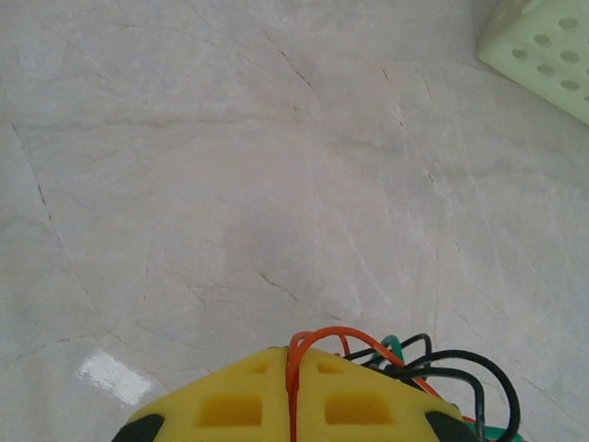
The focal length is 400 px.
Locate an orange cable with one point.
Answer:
(321,336)

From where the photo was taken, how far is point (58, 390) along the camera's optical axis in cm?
18.7

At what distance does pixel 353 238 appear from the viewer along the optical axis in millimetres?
205

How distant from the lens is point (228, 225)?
19.8cm

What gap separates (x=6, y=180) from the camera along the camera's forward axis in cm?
18.8

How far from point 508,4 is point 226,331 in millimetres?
209

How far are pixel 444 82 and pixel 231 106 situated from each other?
11.4 centimetres

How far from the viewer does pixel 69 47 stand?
193 mm

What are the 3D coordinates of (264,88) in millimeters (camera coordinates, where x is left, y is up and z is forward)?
(15, 67, 203)

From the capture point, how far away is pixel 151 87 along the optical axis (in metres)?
0.197

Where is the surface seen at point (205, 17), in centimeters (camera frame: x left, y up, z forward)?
(4.5, 10.3, 20.1)

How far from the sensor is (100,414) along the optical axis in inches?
7.41

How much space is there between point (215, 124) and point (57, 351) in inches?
5.24

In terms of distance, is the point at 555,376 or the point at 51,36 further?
the point at 555,376

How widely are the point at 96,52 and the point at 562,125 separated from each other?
0.249m

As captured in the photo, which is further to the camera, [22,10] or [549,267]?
[549,267]

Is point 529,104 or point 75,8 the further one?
point 529,104

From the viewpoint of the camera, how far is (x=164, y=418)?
63 millimetres
